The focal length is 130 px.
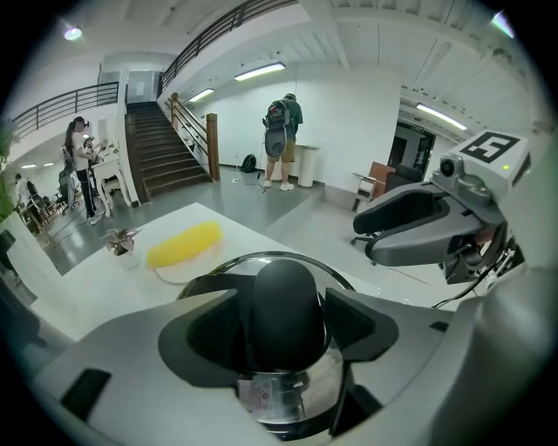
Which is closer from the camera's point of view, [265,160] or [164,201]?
[164,201]

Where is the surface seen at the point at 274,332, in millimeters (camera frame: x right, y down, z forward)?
(-5, 72, 74)

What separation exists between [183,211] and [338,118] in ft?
9.241

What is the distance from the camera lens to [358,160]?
2.092m

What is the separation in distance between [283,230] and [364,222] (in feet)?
4.732

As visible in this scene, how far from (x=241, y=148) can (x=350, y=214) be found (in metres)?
3.193

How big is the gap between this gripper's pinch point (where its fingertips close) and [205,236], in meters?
0.212

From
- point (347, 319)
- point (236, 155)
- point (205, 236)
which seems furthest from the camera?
point (236, 155)

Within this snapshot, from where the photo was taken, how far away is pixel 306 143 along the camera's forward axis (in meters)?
2.421

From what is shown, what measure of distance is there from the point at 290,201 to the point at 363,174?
1.584 meters

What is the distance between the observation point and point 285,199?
1.833 meters

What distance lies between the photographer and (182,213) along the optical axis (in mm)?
378

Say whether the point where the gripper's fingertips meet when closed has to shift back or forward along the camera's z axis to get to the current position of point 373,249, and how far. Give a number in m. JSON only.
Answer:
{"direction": "back", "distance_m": 0.019}

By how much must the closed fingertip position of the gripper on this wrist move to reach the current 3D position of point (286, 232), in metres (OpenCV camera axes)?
(0.054, 0.033, 1.531)

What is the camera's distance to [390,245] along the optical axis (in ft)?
0.268

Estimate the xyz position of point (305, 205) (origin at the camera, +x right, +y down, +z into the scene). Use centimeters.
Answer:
(35.7, -29.9, 191.6)

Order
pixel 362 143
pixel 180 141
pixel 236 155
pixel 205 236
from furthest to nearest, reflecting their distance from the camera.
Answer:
pixel 236 155 > pixel 180 141 > pixel 362 143 > pixel 205 236

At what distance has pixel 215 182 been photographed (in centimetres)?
232.8

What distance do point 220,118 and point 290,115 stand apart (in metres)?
2.994

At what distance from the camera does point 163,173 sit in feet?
5.855

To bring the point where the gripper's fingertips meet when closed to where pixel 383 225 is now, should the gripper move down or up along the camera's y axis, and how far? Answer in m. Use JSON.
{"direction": "up", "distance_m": 0.054}

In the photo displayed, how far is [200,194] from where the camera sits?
1.810 meters

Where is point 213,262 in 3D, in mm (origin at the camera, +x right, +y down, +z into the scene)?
(-134, 74, 237)

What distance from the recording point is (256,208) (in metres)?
1.540

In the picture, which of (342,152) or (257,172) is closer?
(342,152)

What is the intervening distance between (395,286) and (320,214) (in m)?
1.475

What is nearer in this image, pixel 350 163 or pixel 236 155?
pixel 350 163
